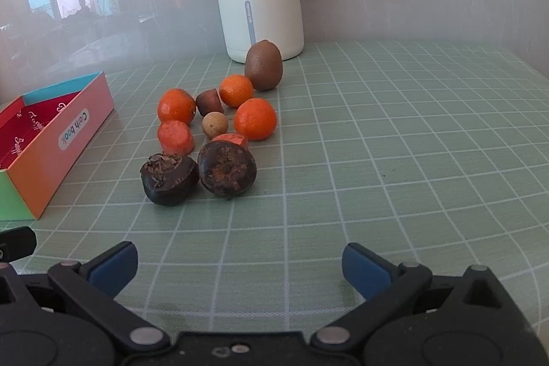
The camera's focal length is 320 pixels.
Q1. Length of the straight line joining the small tan fruit seen at (214,124) and the box seen at (6,174)?
A1. around 19.3 cm

Q2. the dark fruit seen at (169,175), width
A2. around 4.3 cm

Q3. distance camera the dark fruit seen at (169,175)
A3. around 22.5 cm

Q4. Work out which of the small tan fruit seen at (214,124) and the box seen at (6,174) is closer to the camera.
A4. the box

